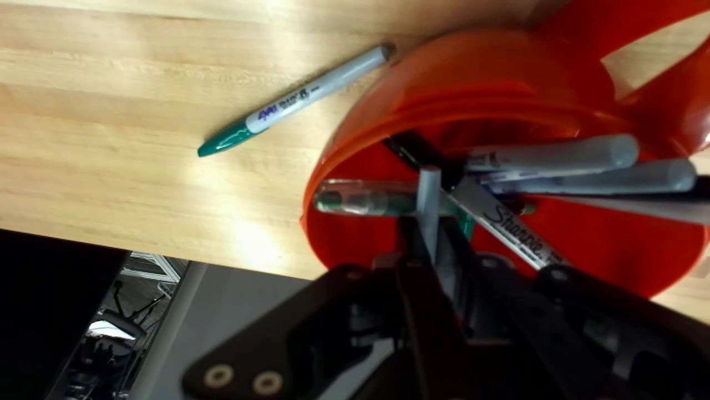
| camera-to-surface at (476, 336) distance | 11.8 cm |
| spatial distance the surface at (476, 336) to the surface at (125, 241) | 36.5 cm |
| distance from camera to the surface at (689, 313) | 28.8 cm |
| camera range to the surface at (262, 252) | 34.6 cm |
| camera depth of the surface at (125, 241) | 38.3 cm |
